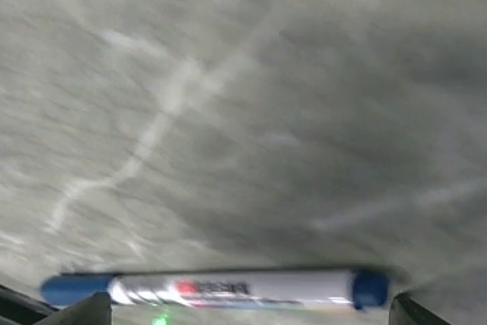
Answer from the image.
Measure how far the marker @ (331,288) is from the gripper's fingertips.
2.4 centimeters
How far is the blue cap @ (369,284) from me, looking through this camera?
13.6 centimeters
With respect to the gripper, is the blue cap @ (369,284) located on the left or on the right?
right
